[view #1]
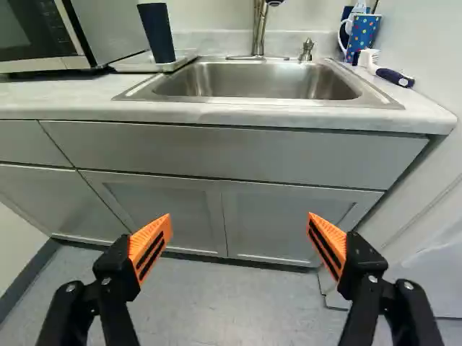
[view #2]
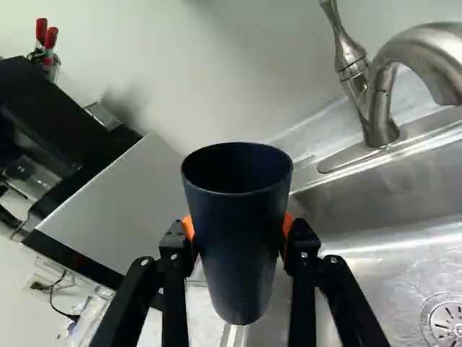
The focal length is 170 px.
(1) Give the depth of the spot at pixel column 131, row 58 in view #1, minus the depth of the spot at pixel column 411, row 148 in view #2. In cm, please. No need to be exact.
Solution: 35 cm
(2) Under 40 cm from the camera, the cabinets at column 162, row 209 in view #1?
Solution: no
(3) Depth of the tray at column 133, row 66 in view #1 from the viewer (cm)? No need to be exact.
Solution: approx. 56 cm
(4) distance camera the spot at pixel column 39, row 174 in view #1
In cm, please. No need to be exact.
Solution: approx. 57 cm
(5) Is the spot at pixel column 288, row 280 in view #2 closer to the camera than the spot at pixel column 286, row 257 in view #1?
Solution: yes
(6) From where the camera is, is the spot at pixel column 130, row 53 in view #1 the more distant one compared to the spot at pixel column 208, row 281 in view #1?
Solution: no
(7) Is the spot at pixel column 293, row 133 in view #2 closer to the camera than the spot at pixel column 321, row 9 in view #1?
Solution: yes
